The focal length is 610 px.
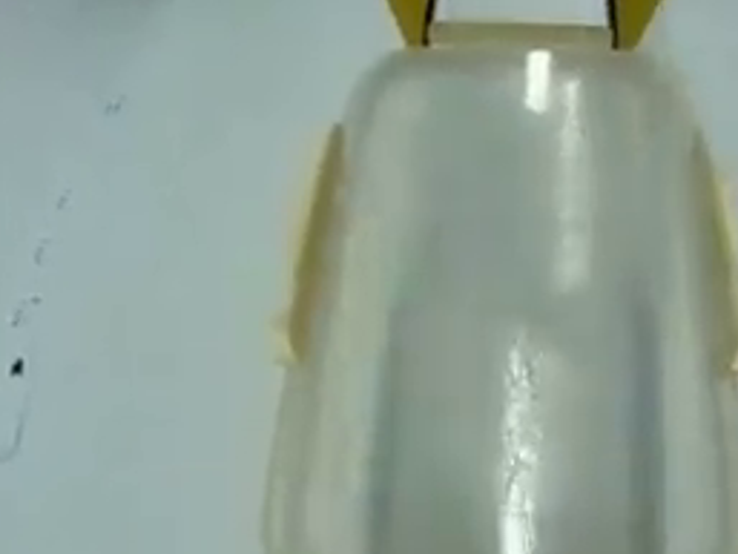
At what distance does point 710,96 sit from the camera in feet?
0.97

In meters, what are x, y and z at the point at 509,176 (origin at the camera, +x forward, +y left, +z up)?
(0.237, -0.055, 0.041)

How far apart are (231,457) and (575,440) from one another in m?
0.15

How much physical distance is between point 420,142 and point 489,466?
134mm

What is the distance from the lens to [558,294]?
21.3cm

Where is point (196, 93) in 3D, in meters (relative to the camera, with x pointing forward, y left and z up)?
(0.404, 0.124, 0.129)

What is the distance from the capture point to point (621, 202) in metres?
0.22

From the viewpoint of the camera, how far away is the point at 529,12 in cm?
36.4

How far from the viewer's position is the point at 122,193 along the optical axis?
0.37 m

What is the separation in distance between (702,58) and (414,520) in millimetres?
308

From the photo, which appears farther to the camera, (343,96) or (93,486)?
(343,96)

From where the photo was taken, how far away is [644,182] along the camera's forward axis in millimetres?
226

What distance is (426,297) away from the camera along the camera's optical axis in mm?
225

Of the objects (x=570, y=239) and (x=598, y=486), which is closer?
(x=598, y=486)

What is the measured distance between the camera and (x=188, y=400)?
0.28m

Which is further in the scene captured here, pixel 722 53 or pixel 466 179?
pixel 722 53

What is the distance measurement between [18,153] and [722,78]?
20.47 inches

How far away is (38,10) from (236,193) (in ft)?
1.78

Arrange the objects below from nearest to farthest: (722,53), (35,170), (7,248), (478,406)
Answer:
(478,406) < (722,53) < (7,248) < (35,170)

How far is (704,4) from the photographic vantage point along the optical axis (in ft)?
1.11

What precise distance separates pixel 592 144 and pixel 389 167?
8.5 centimetres

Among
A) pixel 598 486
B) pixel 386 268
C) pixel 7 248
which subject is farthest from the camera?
pixel 7 248

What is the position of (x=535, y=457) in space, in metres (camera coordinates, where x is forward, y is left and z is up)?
(0.189, -0.054, -0.059)
